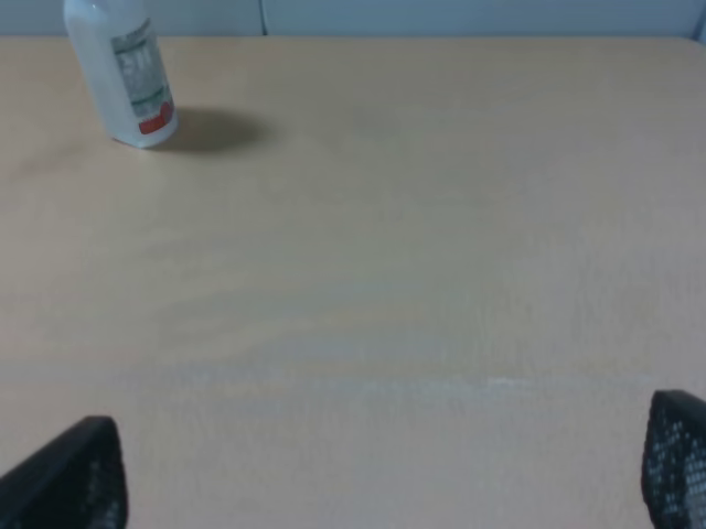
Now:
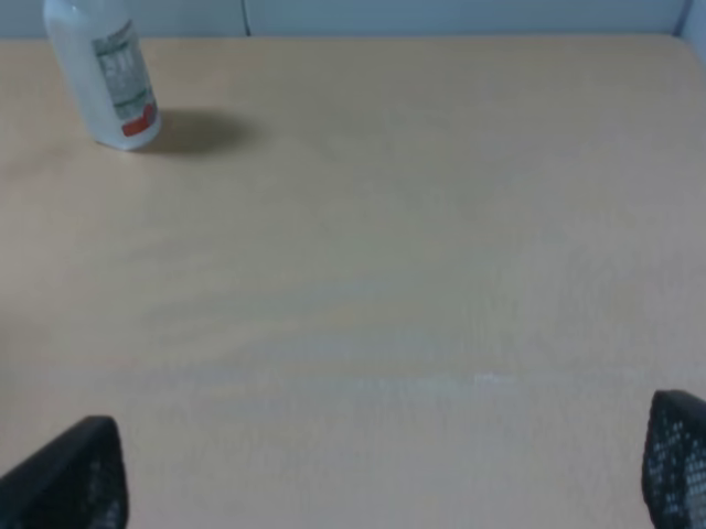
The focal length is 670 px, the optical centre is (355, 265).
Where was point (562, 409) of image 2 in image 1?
[569, 413]
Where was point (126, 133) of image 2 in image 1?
[142, 131]
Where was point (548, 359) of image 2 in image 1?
[557, 363]
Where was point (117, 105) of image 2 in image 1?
[134, 103]
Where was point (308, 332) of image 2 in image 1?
[318, 330]
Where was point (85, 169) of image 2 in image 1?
[102, 165]
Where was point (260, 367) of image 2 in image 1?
[270, 364]
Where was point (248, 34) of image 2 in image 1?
[265, 33]
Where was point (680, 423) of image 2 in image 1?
on the gripper
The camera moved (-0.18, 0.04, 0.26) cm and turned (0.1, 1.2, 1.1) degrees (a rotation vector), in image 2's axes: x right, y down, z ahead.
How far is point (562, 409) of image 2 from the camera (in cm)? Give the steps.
Match in image 1: (569, 413)
Lens distortion: small
Corrected for the turn = (569, 413) rotated by (-0.1, -1.2, -1.1) degrees = (557, 409)
Shift in x = 557 - 562 = -5 px, too small to triangulate
Depth by eye ~ 38.3 cm
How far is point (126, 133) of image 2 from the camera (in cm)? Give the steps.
Match in image 1: (142, 131)
Lens distortion: small
Corrected for the turn = (142, 131) rotated by (-0.1, -1.2, -1.1) degrees = (124, 136)
Shift in y = 136 - 133 = 3 px, too small to triangulate
Depth by eye ~ 51.6 cm
